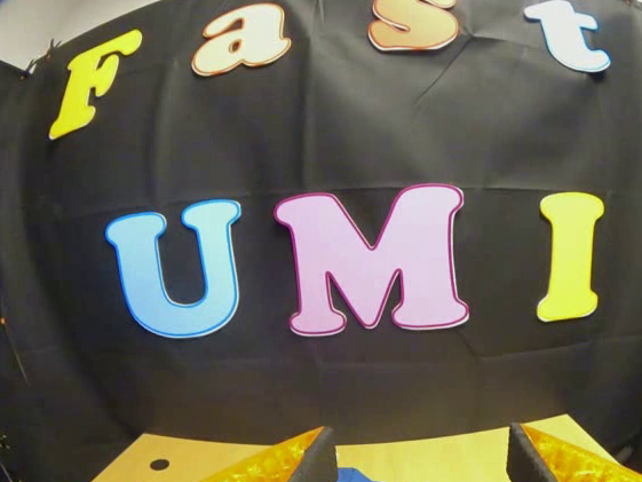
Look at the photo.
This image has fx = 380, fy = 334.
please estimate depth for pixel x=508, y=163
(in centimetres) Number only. 65.1
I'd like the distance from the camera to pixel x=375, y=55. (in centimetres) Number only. 68.7
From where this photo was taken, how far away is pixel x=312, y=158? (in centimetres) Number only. 70.5
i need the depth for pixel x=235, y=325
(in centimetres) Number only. 74.1
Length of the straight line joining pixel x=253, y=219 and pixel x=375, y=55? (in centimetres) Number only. 46.3
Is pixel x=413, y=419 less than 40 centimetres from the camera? No.
